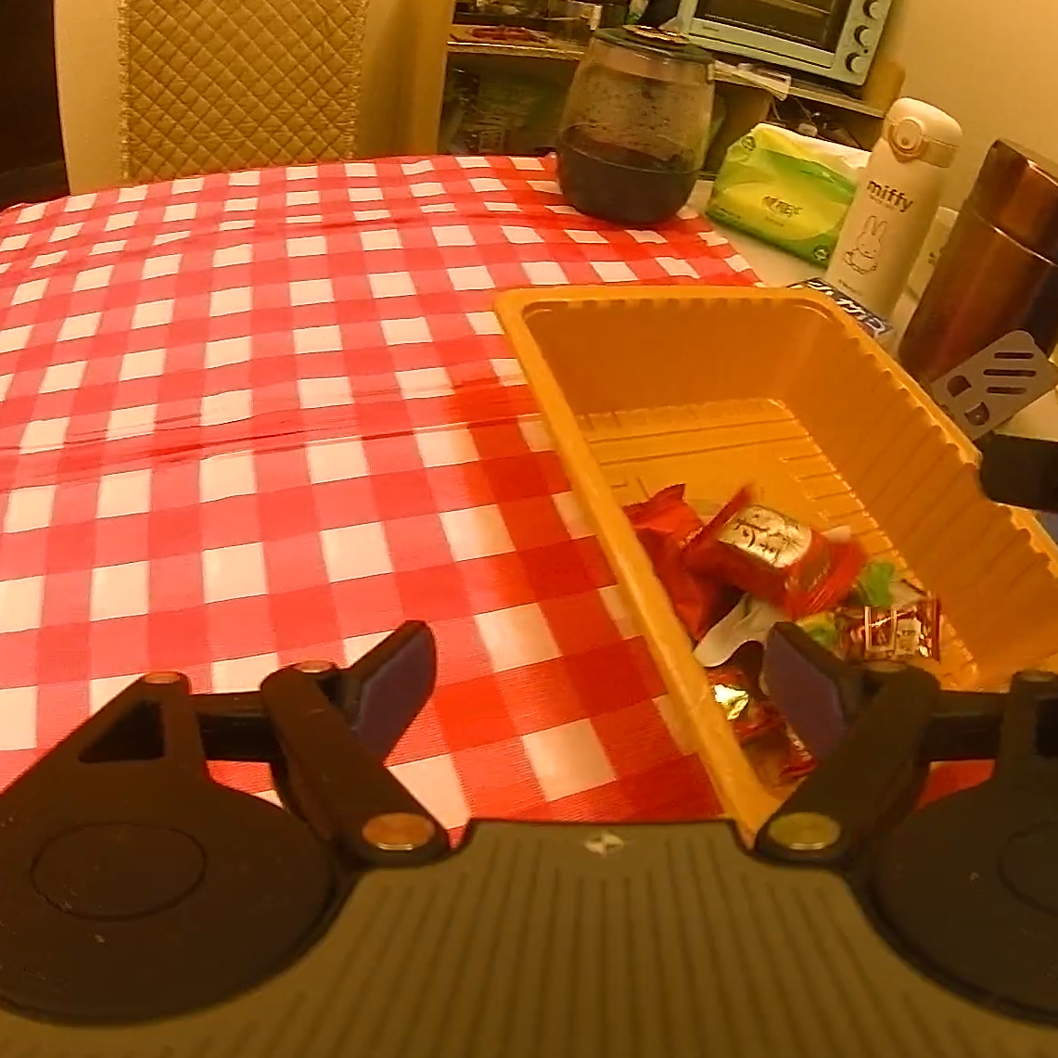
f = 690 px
### Does the dark red snack near (751, 545) have a width larger than 1 cm?
Yes.

### Tell me the distance between the camera and the dark red snack near (751, 545). Give it in cm.
25.6 cm.

### Estimate depth: the orange plastic tray. Give it in cm.
40.5 cm.

### In the actual world, the orange plastic tray near (720, 390) is how far from the dark red snack near (751, 545)? Give it in cm.
16.7 cm.

